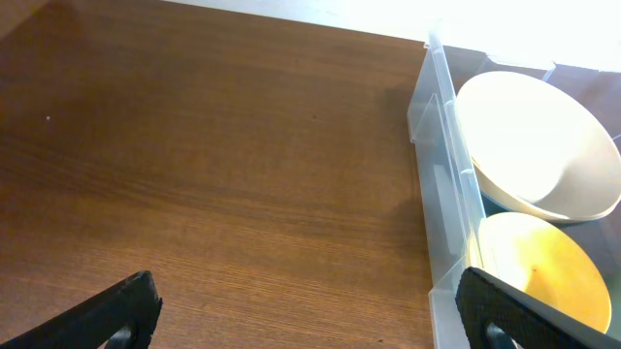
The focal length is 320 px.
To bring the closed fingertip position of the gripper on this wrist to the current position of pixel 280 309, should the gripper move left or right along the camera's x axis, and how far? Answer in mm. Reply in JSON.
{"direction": "left", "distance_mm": 29}

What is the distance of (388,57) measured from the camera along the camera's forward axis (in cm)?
55.2

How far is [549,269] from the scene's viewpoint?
1.046 feet

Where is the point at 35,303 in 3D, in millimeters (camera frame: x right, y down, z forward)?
(-260, 121, 294)

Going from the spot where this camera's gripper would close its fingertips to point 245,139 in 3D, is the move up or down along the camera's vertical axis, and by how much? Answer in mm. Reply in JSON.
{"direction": "up", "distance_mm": 83}

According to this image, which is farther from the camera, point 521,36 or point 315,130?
point 521,36

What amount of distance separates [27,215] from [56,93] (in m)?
0.195

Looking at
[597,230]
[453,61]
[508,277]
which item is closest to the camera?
[508,277]

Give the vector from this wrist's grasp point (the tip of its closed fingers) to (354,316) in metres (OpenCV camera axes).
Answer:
(0.044, 0.106, 0.217)

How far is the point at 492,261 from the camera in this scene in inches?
8.39

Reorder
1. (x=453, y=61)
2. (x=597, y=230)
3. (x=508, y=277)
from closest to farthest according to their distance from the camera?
(x=508, y=277) < (x=597, y=230) < (x=453, y=61)

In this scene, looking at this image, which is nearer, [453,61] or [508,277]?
[508,277]

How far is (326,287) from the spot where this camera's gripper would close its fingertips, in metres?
0.245

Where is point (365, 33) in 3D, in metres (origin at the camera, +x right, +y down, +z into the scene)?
(0.101, -0.267, 0.588)

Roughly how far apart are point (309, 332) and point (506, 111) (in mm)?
380

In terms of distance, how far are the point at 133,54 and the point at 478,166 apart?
1.720 ft

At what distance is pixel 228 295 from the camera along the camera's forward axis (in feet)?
1.027

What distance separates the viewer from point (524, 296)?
74mm

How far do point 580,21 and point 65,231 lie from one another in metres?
0.813

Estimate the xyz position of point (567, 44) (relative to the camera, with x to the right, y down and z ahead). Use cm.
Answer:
(46.0, -23.7, 56.1)

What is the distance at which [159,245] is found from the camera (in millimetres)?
335

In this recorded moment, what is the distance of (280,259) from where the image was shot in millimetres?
338

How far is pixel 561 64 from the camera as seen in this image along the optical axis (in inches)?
23.14

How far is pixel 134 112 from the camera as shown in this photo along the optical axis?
43.4cm

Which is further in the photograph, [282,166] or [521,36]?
[521,36]

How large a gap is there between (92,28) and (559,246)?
2.391ft

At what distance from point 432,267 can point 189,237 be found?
0.265 metres
